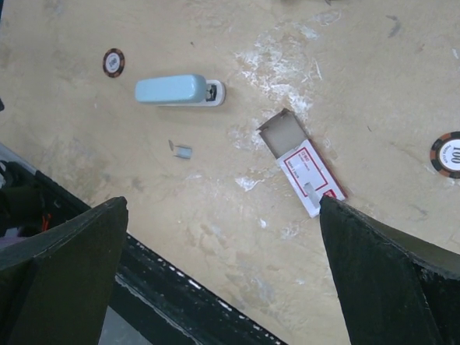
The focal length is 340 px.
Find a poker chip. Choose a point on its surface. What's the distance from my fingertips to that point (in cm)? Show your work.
Where the fingertips would meet: pixel (219, 222), depth ≈ 14.8 cm
Poker chip: pixel (457, 154), depth ≈ 28.1 cm
Ahead = object depth − fingertip depth = 28.1 − 14.8 = 13.3 cm
Right of the fingertips ≈ 19.7 cm
Down from the fingertips ≈ -3.3 cm
Distance = √(ahead² + right² + down²) = √(13.3² + 19.7² + (-3.3)²) = 24.0 cm
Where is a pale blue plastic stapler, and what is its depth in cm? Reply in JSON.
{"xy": [180, 89], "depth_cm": 35.2}
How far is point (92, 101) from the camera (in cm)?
49.0
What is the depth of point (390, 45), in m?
0.30
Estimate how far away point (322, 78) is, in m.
0.33
